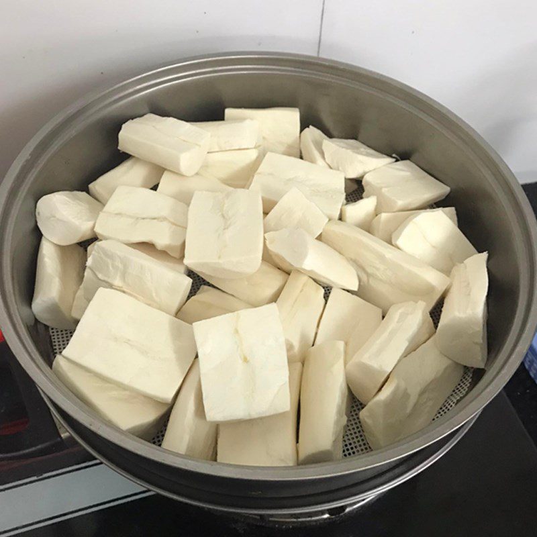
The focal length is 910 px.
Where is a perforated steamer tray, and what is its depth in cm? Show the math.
Pixel: (354, 426)
Endpoints: (49, 329), (465, 393)
Apparent size = √((465 - 49)² + (393 - 329)²) = 421 px
Actual size ≈ 25.3 cm
Distance from the camera = focal length · actual size / apparent size = 910 · 25.3 / 421 = 54.7 cm
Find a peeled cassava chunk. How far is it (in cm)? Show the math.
Pixel: (133, 344)
Endpoints: (80, 320), (186, 370)
Apparent size = √((186 - 80)² + (370 - 320)²) = 117 px
Actual size ≈ 6.6 cm
Distance from the camera = focal length · actual size / apparent size = 910 · 6.6 / 117 = 51.3 cm
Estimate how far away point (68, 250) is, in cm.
57.4
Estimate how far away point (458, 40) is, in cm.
61.9
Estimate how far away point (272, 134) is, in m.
0.62
